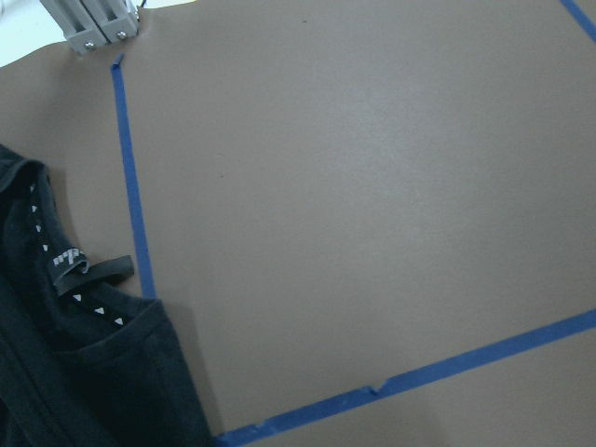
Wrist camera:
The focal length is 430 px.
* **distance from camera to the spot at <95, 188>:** 360 mm
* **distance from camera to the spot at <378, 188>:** 320 mm
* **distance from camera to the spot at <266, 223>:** 322 mm
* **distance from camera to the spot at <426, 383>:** 260 mm
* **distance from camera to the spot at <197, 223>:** 330 mm
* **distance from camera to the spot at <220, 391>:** 273 mm
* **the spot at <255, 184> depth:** 337 mm
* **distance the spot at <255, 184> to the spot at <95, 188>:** 138 mm
